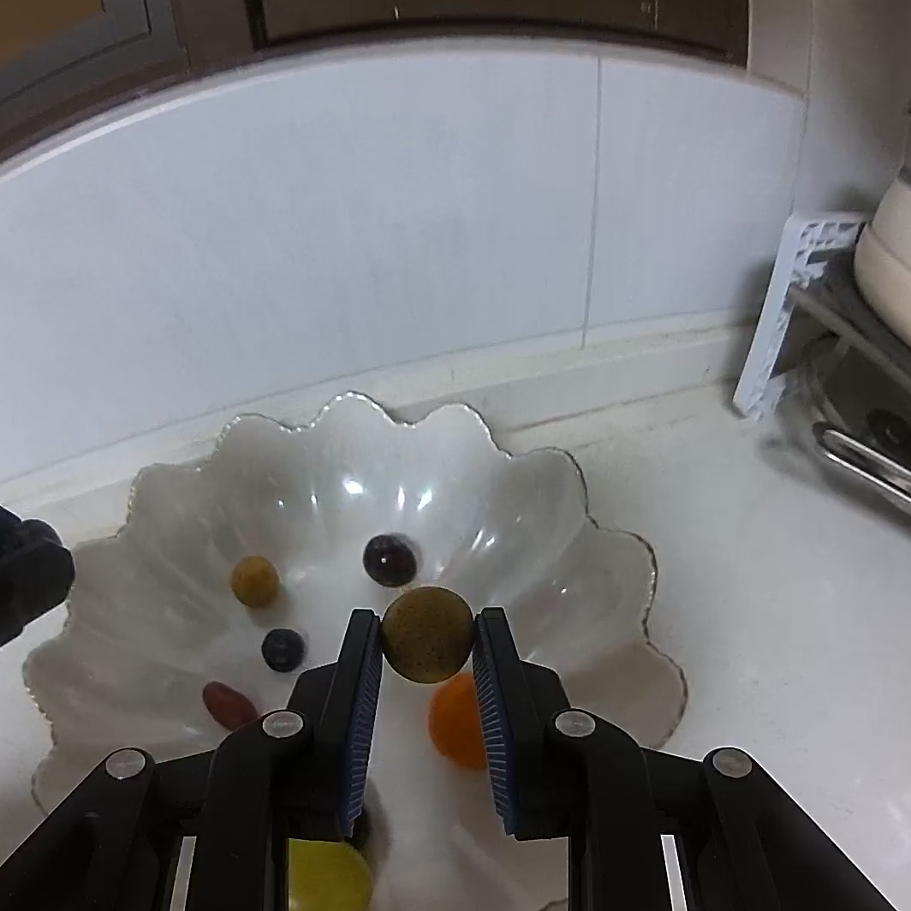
The estimated depth of the brownish-olive round fruit located at (425, 628) from the camera is 11 centimetres.
Of the two, the orange located at (454, 714) and the blueberry located at (282, 648), the farther is the blueberry.
Side to side, the width of the brownish-olive round fruit located at (425, 628) is about 2 centimetres.
